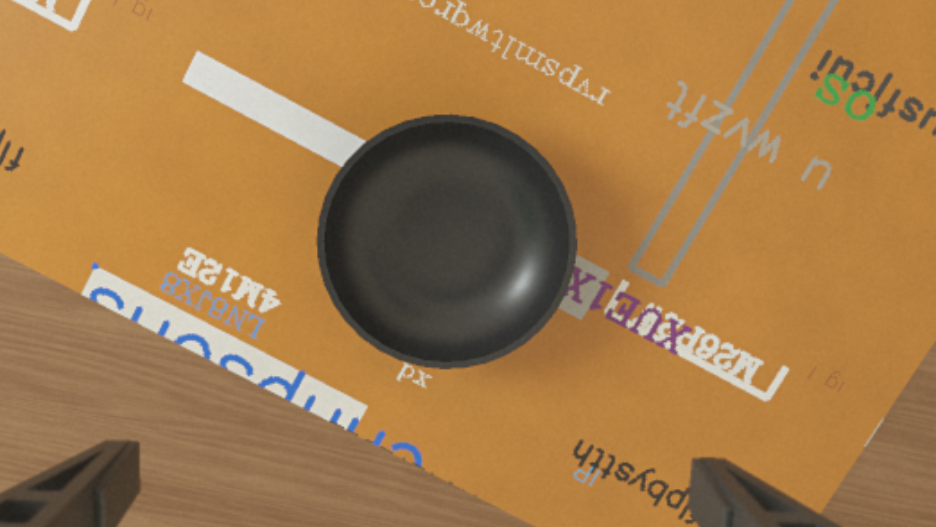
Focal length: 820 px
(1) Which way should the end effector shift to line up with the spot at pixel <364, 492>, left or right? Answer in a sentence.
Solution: From the hand's current position, the spot at pixel <364, 492> is to the left.
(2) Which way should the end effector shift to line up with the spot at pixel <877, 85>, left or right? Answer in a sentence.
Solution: From the hand's current position, the spot at pixel <877, 85> is to the right.
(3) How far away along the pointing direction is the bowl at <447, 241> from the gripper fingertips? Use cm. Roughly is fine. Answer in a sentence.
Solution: The gripper's remaining advance to be level with the bowl at <447, 241> is 20 centimeters.
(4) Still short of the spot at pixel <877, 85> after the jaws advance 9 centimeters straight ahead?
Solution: Yes.
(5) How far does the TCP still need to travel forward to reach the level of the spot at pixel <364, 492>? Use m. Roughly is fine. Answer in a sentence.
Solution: Counting only the direction the gripper points, the spot at pixel <364, 492> is ahead of the jaw tips by 0.21 meters.
